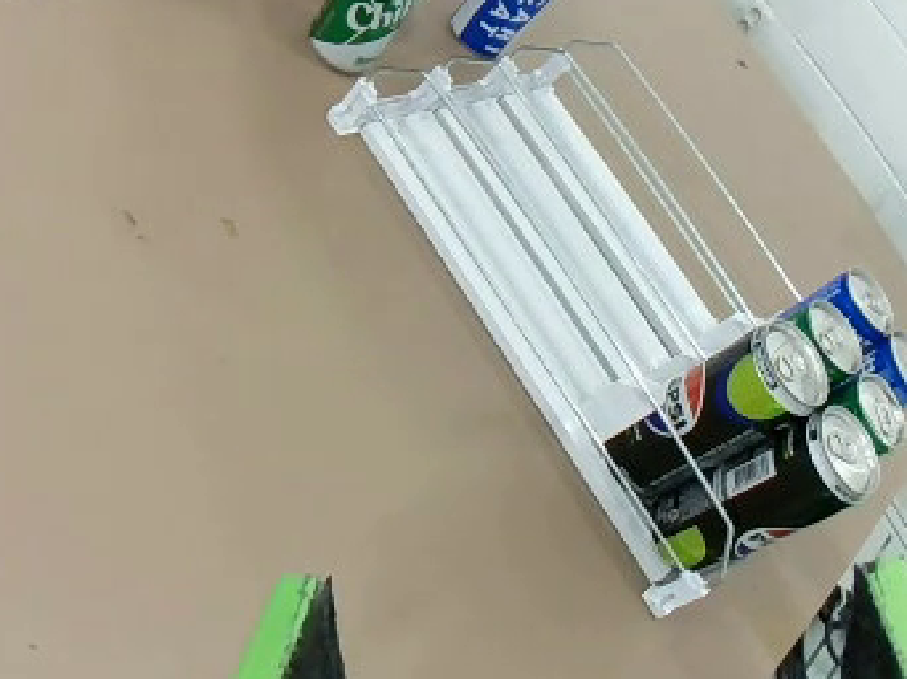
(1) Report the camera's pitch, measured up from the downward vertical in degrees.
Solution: 46 degrees.
